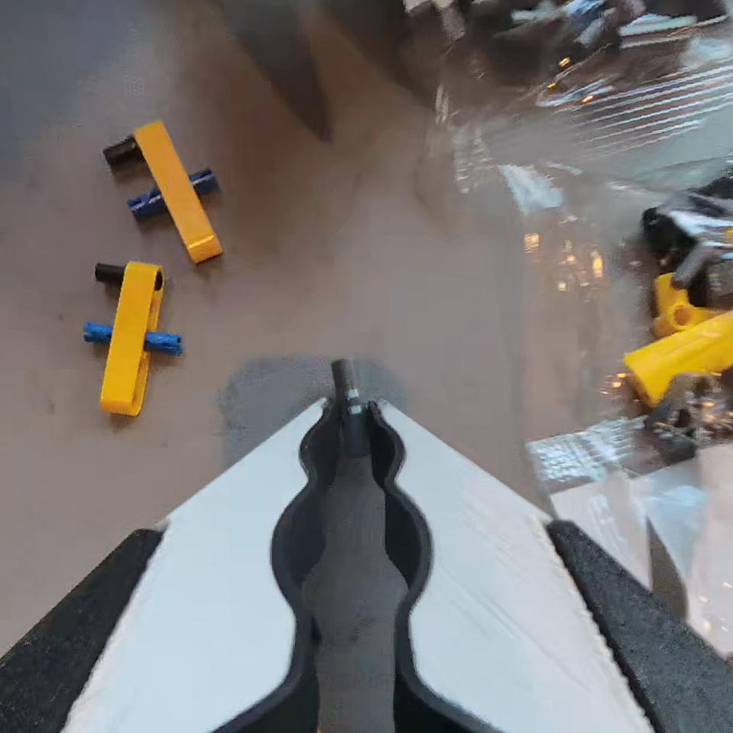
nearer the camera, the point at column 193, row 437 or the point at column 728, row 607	point at column 728, row 607
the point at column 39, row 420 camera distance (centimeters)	15.8
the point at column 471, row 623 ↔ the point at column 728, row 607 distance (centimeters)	8.6
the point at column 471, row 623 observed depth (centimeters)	7.5
